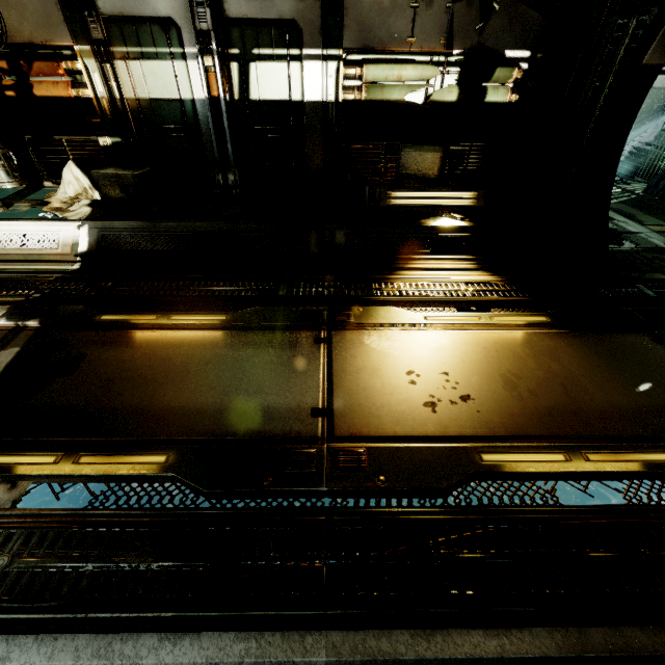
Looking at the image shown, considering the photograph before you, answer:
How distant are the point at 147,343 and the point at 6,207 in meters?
4.29

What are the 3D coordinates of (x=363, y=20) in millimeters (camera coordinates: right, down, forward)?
(453, -4615, 4914)

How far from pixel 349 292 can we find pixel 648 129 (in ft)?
53.9

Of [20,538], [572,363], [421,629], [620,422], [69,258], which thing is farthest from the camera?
[69,258]

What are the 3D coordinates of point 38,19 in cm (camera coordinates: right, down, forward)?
(-430, -459, 487)

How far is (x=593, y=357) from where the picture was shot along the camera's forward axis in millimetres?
3303

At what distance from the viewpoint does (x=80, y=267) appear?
469 centimetres

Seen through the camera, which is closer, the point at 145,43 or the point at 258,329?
the point at 258,329

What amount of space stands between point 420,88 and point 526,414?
17.4 feet

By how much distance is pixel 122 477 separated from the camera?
2262mm

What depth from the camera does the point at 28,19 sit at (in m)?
4.86

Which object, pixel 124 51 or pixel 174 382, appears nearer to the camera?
pixel 174 382

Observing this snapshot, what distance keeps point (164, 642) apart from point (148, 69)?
705 centimetres

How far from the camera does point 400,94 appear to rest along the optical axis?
5414mm

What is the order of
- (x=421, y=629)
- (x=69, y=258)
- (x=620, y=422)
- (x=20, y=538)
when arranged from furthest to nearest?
(x=69, y=258)
(x=620, y=422)
(x=20, y=538)
(x=421, y=629)

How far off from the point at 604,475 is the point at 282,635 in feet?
7.56

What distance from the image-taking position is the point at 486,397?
113 inches

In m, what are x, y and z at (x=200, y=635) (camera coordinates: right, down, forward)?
(-0.65, 1.49, 1.64)

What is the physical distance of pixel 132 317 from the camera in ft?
12.1

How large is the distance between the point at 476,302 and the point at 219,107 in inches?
199

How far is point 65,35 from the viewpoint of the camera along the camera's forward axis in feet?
16.3

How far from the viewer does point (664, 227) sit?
812 centimetres
